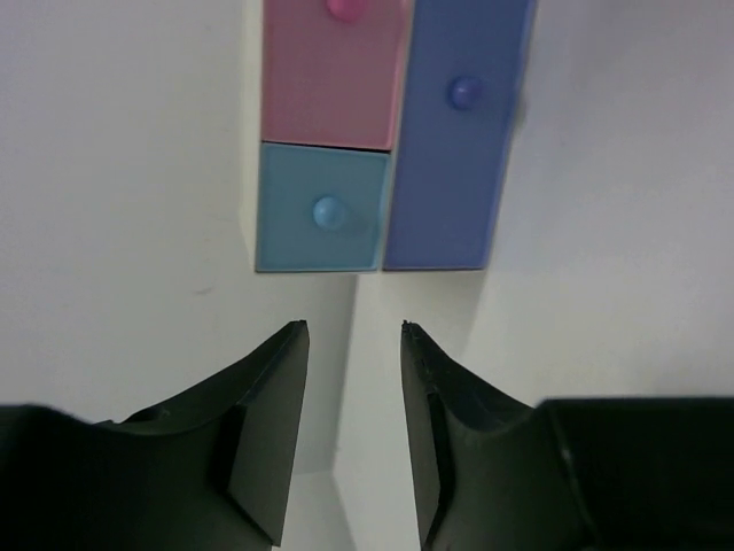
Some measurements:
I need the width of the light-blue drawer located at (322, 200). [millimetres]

roughly 75 mm

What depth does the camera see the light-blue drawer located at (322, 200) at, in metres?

roughly 0.259 m

